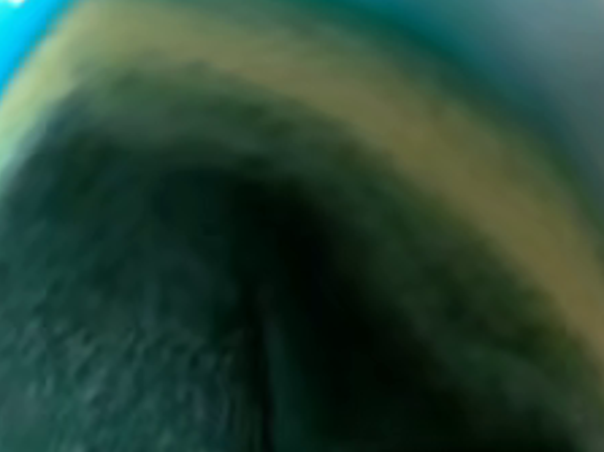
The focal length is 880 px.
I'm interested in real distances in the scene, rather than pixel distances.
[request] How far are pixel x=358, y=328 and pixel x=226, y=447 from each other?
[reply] Straight line: 0.7 in.
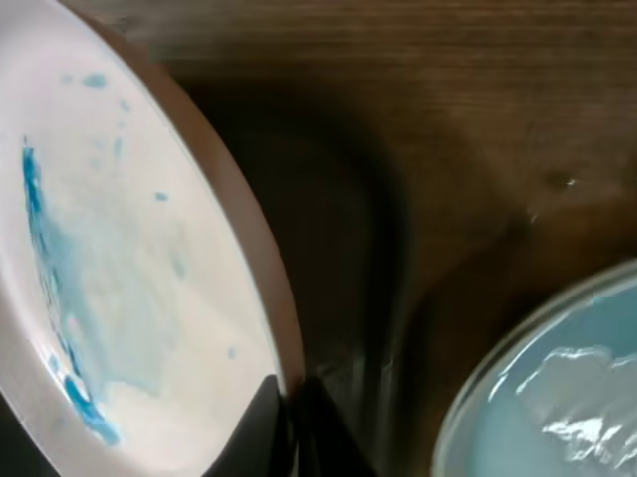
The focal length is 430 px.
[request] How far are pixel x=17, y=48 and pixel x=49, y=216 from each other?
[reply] Straight line: 2.6 in.
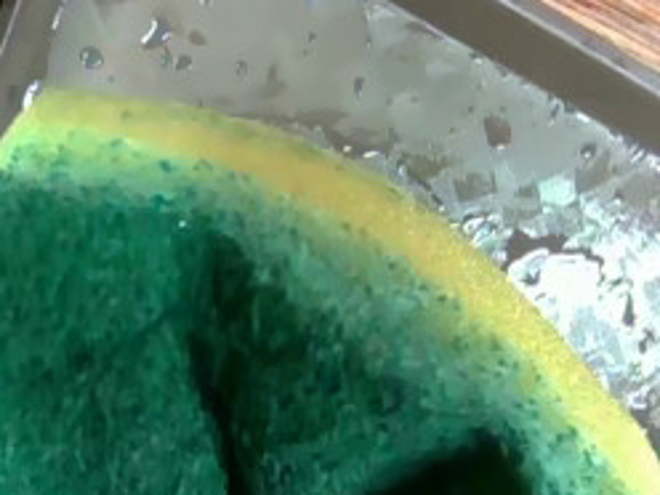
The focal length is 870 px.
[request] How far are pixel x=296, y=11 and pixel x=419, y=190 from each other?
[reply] Straight line: 2.3 in.
